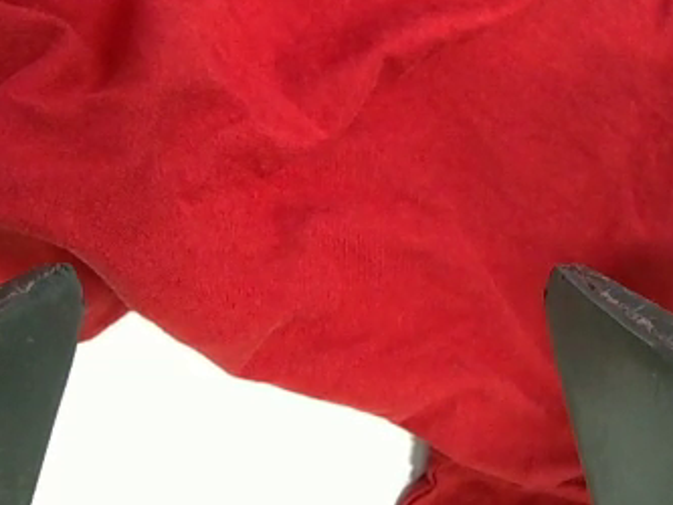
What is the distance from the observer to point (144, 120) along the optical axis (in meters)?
0.223

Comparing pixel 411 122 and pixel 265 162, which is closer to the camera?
pixel 265 162

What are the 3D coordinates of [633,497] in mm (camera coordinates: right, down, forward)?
(41, 34, 111)

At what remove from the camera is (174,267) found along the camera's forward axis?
0.763ft

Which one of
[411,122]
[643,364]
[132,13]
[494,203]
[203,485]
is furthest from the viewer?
[494,203]

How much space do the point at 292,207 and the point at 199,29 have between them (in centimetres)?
6.9

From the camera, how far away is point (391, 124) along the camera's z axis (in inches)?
11.84

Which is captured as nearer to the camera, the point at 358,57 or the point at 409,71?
the point at 358,57

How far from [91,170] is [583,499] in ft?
0.938

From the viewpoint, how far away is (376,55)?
11.33 inches

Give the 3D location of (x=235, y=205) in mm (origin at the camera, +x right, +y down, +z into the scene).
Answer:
(-32, -15, 253)

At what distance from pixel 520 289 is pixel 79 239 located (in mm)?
210

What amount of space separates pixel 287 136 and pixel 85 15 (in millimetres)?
74

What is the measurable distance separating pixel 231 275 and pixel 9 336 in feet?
0.418

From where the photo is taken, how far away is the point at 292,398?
0.990 feet

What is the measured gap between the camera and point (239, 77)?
249 millimetres

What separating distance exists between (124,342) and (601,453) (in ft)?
0.584

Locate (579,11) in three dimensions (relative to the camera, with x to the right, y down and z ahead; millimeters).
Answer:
(116, -115, 368)

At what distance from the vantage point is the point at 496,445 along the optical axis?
0.345m

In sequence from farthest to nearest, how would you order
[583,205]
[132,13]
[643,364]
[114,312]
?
[583,205]
[114,312]
[132,13]
[643,364]

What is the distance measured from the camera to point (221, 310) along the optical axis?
24.2cm

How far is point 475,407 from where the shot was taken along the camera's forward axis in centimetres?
33.0

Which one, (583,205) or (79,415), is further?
(583,205)
